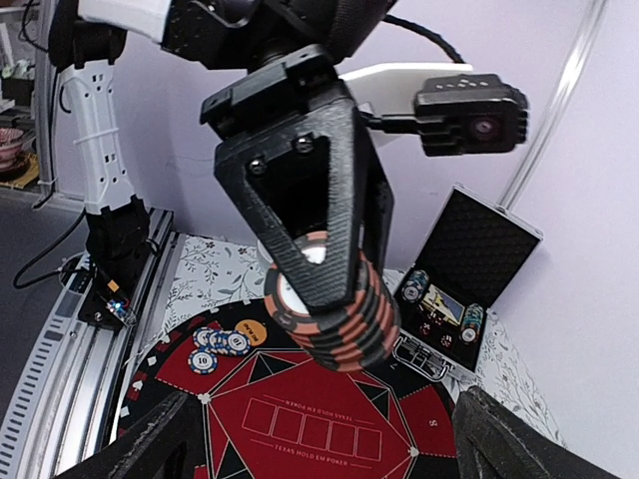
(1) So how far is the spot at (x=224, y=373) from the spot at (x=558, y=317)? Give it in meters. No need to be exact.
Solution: 0.62 meters
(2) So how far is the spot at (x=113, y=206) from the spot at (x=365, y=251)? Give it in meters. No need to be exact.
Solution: 0.38 meters
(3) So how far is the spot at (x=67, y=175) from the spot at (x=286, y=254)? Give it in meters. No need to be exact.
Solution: 0.71 meters
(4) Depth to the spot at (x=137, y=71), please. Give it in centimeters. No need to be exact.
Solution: 50 centimeters
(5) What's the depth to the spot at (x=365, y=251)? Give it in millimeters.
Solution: 130 millimeters
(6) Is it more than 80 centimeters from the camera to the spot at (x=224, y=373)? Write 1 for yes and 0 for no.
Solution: 0
